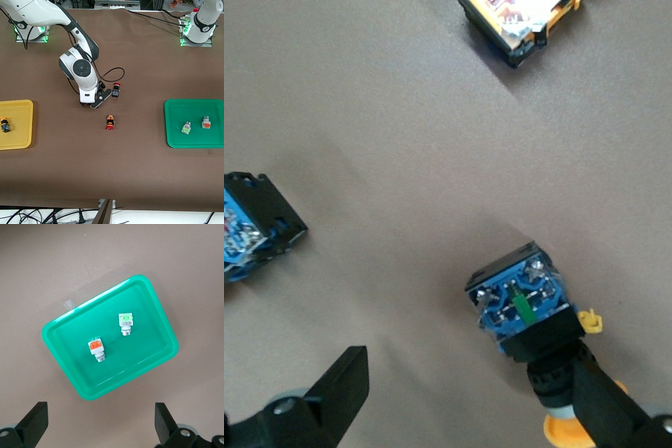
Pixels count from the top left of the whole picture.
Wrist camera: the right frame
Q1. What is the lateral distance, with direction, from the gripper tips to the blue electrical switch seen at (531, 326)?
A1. I need to move sideways to line up with the blue electrical switch seen at (531, 326), and the move is 2.2 centimeters to the right.

